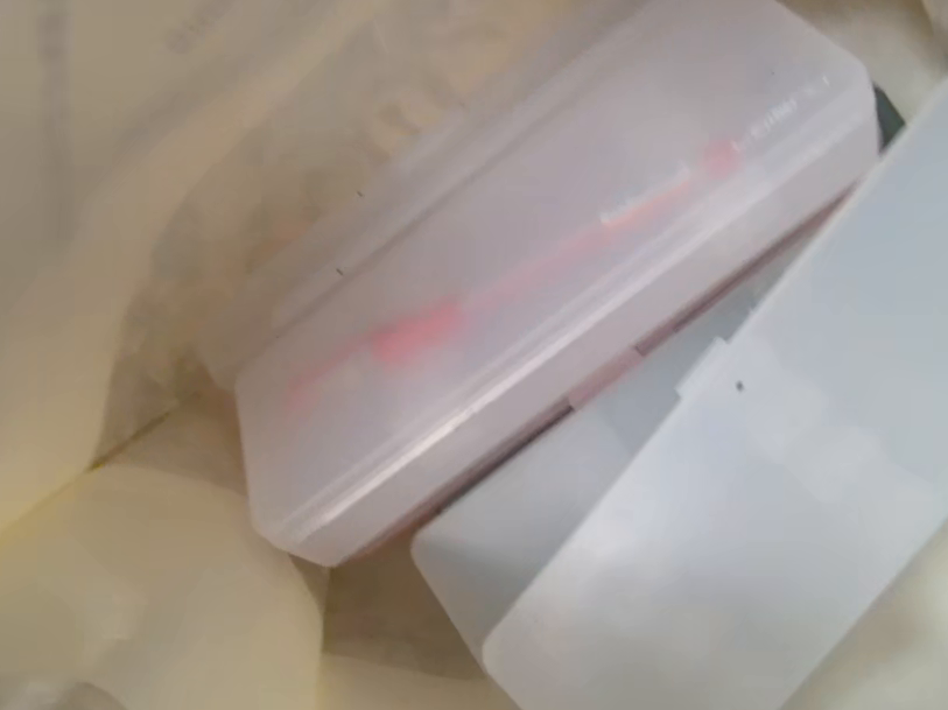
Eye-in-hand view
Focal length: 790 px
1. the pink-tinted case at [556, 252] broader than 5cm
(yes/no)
yes
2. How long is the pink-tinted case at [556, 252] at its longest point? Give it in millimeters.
It measures roughly 194mm.
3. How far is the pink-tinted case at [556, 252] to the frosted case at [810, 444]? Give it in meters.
Best guess: 0.083m.
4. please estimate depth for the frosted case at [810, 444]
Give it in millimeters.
The camera is 203mm from the frosted case at [810, 444].
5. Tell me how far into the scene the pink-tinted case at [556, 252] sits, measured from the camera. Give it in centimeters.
21.7cm from the camera.
